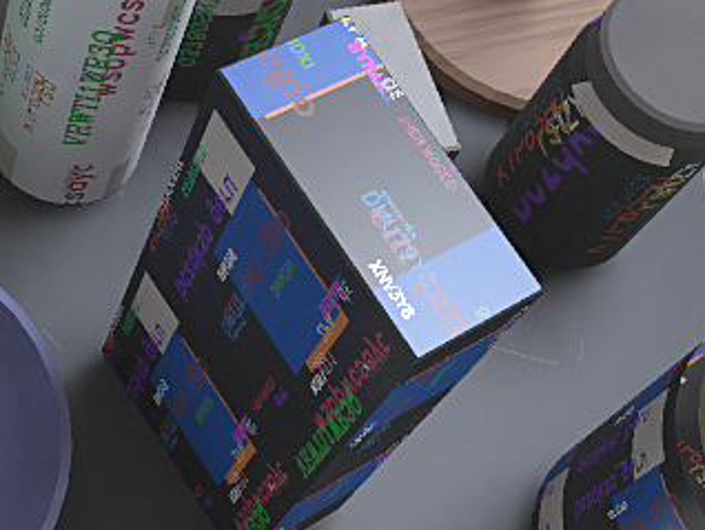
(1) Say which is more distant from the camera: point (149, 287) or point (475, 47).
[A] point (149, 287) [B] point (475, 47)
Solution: B
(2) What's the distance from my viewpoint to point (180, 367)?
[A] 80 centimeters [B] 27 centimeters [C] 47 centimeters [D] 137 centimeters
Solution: C
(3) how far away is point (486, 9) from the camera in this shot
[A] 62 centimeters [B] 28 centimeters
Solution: A
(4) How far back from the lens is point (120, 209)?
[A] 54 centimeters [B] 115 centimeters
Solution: A
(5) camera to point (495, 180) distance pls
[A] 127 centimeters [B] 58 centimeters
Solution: B
